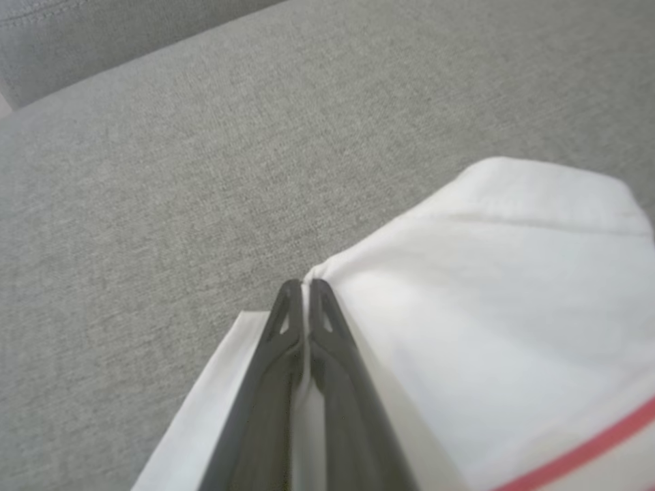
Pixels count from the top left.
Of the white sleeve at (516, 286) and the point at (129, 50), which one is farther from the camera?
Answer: the point at (129, 50)
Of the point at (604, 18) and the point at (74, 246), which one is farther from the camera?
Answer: the point at (604, 18)
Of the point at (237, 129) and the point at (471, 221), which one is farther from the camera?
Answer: the point at (237, 129)
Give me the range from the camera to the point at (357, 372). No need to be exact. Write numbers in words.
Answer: seven centimetres
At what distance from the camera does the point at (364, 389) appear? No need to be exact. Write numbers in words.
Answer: six centimetres
